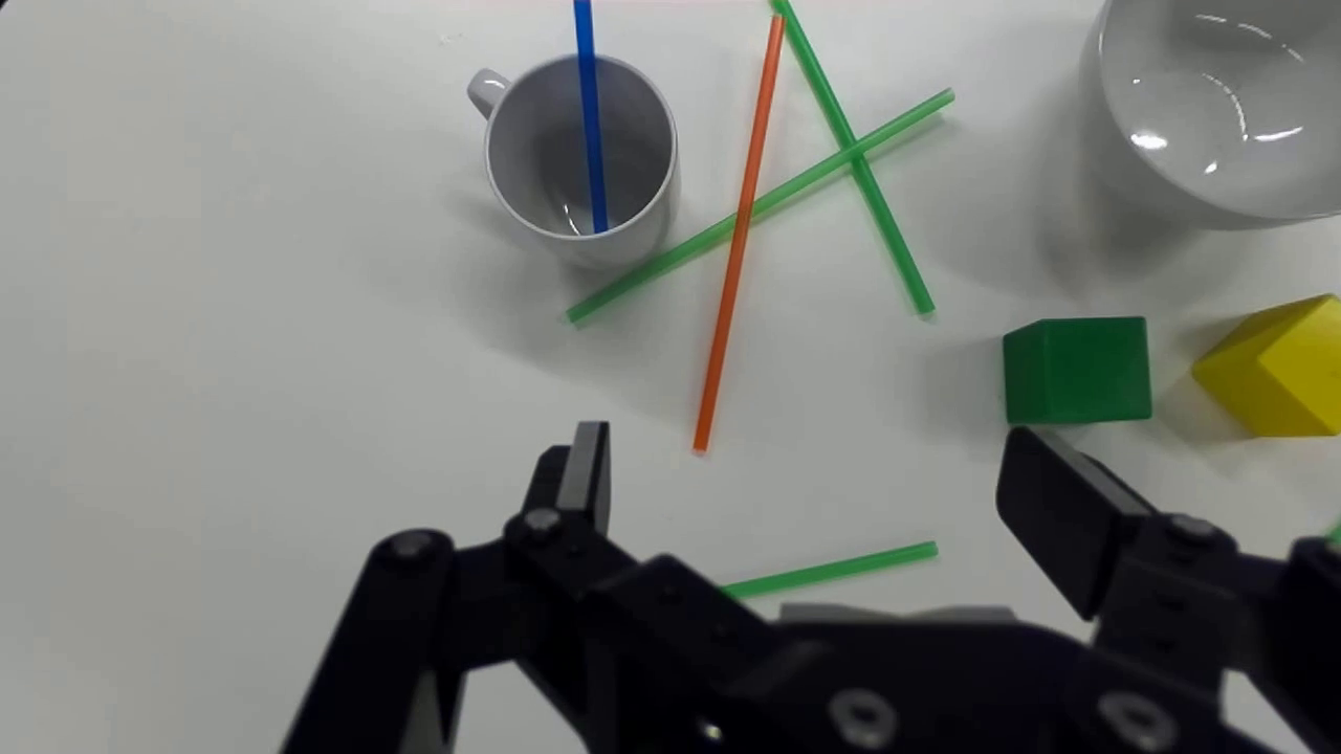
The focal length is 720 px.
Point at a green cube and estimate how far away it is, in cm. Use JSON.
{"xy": [1079, 370], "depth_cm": 34.5}
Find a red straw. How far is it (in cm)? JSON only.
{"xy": [732, 272], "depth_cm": 41.7}
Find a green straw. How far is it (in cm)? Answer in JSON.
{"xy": [807, 180], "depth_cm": 41.5}
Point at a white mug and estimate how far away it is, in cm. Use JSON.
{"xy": [629, 247], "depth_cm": 36.6}
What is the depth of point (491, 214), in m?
0.440
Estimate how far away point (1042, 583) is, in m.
0.384
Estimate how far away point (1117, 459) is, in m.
0.385
